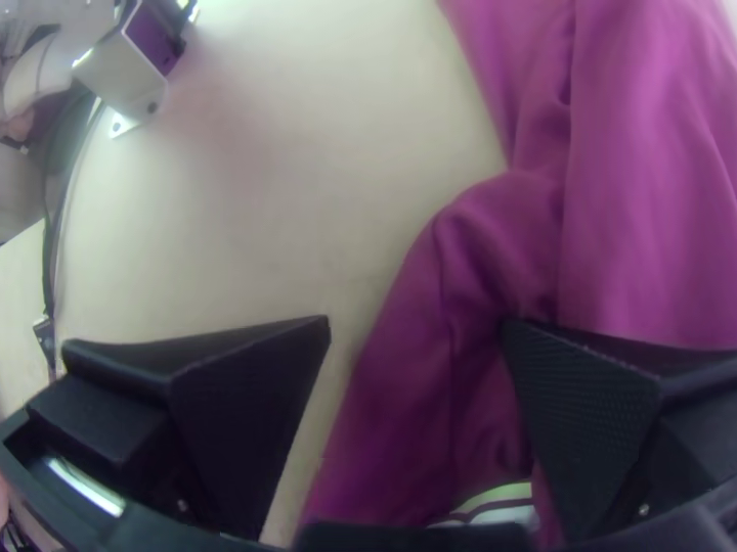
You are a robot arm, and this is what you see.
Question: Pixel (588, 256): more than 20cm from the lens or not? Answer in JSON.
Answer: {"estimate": false}

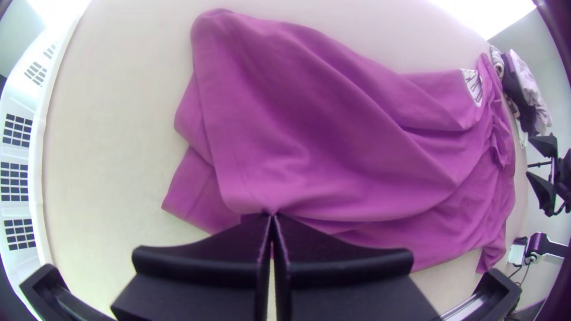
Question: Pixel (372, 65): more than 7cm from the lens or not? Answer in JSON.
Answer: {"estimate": true}

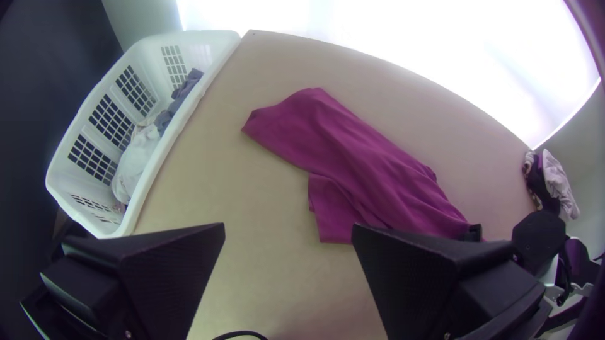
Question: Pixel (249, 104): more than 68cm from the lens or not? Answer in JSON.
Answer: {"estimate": false}

